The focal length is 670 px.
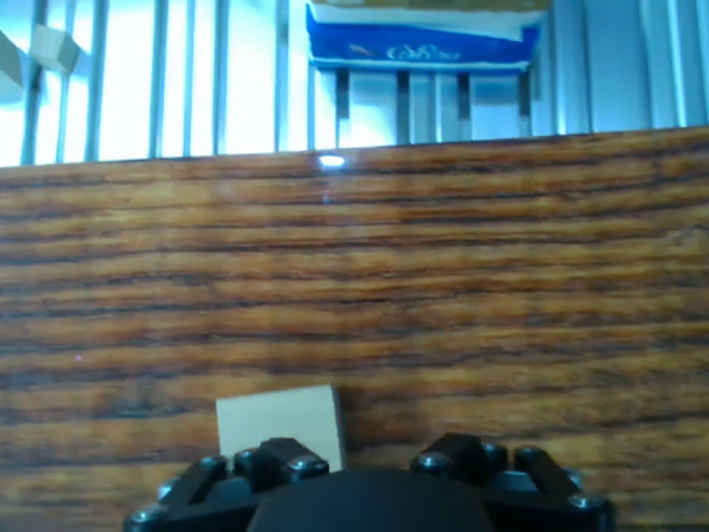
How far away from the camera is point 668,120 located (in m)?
0.426

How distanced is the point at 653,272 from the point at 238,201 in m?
0.264

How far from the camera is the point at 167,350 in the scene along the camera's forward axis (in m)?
0.412

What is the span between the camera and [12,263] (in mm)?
423

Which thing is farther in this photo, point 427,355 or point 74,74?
point 74,74

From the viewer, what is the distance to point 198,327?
41.3cm

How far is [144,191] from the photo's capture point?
0.428 m

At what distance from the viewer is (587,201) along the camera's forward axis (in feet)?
1.371

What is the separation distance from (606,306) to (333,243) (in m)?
0.174

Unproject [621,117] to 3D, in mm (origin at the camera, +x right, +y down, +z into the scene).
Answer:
(173, -96, 428)

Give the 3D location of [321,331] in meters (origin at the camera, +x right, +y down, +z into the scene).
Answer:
(-0.020, 0.040, 0.411)

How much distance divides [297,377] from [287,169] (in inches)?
5.17

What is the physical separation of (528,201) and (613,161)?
61mm

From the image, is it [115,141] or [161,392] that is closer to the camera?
[161,392]

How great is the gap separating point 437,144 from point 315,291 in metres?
0.123

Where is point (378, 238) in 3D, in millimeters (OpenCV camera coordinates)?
(15, -17, 418)

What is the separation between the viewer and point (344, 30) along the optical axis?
0.400m

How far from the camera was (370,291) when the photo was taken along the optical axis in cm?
41.3

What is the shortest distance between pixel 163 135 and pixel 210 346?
0.458 ft

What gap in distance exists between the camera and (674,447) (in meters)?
0.393

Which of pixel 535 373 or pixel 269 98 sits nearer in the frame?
pixel 535 373
